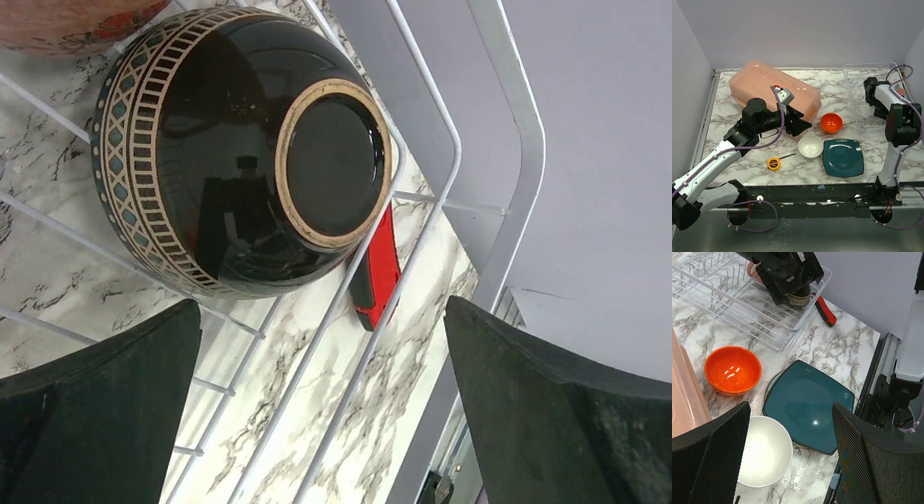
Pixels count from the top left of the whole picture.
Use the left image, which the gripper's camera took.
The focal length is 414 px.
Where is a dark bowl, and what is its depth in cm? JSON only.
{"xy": [242, 147], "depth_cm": 10.8}
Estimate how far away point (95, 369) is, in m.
0.09
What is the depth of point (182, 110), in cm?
10.7
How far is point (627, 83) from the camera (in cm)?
20.8
